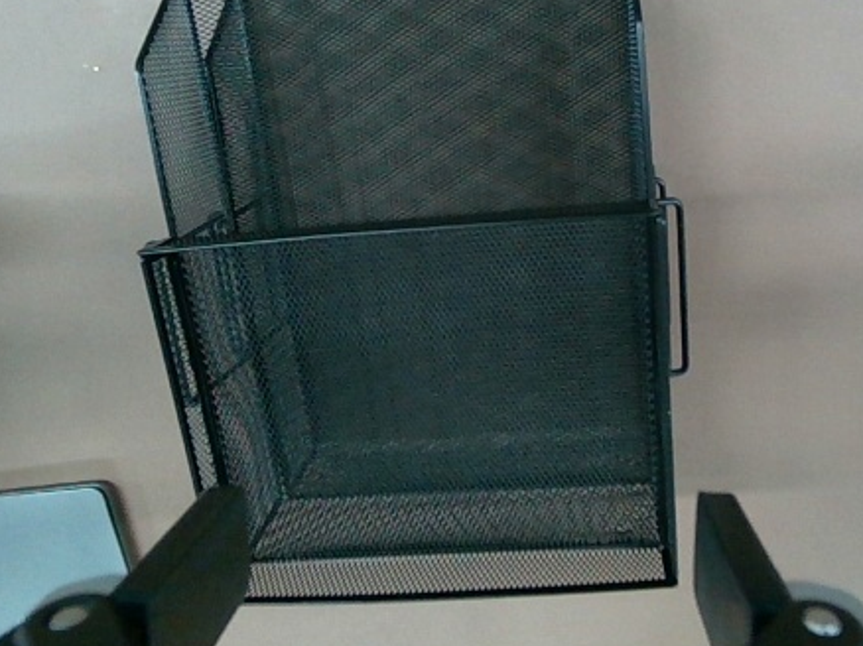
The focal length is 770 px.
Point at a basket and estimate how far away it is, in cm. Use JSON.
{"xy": [408, 278], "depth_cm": 51.4}
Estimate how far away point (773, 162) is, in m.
0.489
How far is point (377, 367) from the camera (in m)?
0.529
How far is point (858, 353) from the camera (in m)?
0.516
